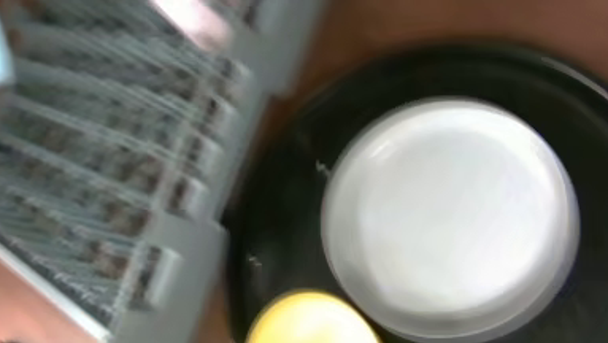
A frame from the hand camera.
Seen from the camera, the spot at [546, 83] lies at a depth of 417 mm.
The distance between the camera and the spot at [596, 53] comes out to 415 mm.
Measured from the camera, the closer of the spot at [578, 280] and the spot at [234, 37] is the spot at [578, 280].
